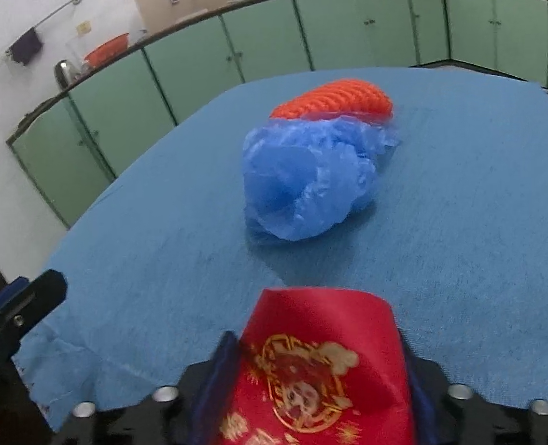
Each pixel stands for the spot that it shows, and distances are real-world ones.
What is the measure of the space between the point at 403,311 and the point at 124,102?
5.171 ft

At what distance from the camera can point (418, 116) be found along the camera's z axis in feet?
0.807

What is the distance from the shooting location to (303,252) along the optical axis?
0.161 m

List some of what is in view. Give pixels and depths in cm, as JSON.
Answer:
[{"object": "red paper cup", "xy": [317, 408], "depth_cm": 7.8}, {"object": "blue tablecloth", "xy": [505, 243], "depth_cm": 12.0}, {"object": "crumpled blue plastic bag", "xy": [312, 181], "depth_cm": 12.9}, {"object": "orange bristly scrubber", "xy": [336, 99], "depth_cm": 23.1}]

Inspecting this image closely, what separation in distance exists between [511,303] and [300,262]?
0.109 meters

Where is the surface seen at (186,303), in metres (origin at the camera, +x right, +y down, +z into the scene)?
(-0.051, 0.045, 0.162)

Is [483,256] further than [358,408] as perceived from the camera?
Yes

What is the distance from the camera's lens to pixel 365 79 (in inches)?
14.56

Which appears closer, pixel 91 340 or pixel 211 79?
pixel 91 340

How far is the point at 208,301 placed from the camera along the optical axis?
0.519ft

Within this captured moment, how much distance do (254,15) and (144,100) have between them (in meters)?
0.730

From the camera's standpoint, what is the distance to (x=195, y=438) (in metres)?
0.060

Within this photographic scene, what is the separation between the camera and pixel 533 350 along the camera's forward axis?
0.256 feet

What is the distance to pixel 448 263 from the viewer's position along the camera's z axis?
0.125 m

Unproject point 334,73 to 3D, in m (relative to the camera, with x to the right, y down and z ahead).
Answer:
(0.089, -0.244, 0.431)

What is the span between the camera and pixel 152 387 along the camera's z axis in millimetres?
127

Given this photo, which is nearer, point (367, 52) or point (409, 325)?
point (409, 325)

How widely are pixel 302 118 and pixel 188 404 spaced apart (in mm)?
191
